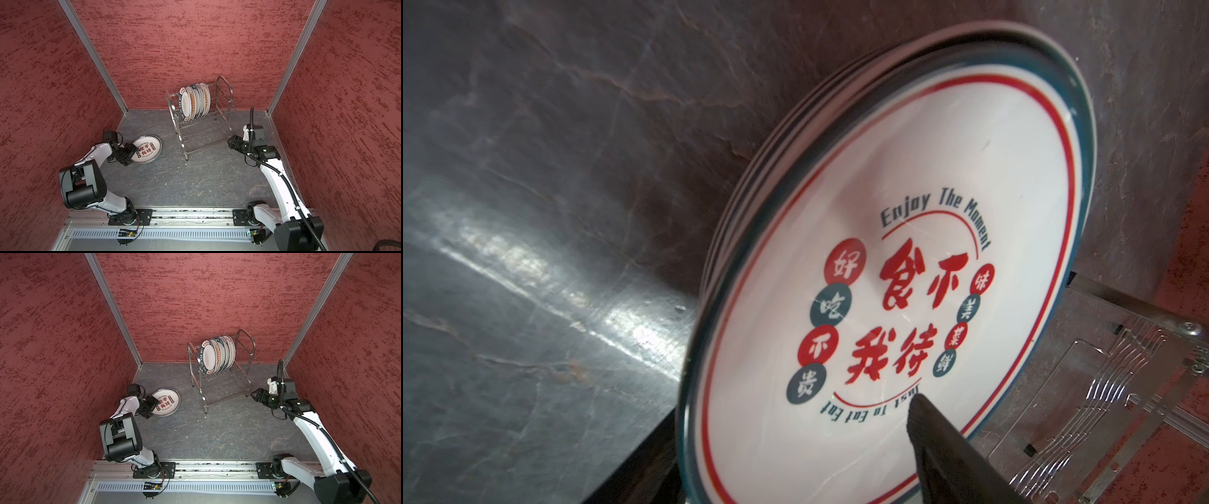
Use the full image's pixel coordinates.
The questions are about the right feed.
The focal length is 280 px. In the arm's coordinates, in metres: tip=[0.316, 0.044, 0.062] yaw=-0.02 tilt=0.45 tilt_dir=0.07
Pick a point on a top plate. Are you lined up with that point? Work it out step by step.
Top plate: pixel (905, 283)
Going straight down, the gripper lands at: (793, 390)
Gap right in the picture ≈ 0.062 m
Gap up in the picture ≈ 0.019 m
Picture right, in the arm's axes = (cos(yaw), sin(yaw)) = (cos(-0.02), sin(-0.02)) = (1.000, -0.020)
Picture up, in the arm's axes = (-sin(yaw), cos(yaw)) = (0.020, 1.000)
Move = gap right × picture right + gap up × picture up = 0.062 × (1.000, -0.020) + 0.019 × (0.020, 1.000) = (0.062, 0.018) m
New position = tip + move = (0.316, 0.044) + (0.062, 0.018) = (0.378, 0.062) m
Length of the move = √(0.062² + 0.018²) = 0.065 m
Lined up (within 0.02 m)? 0.065 ≥ 0.02, so no
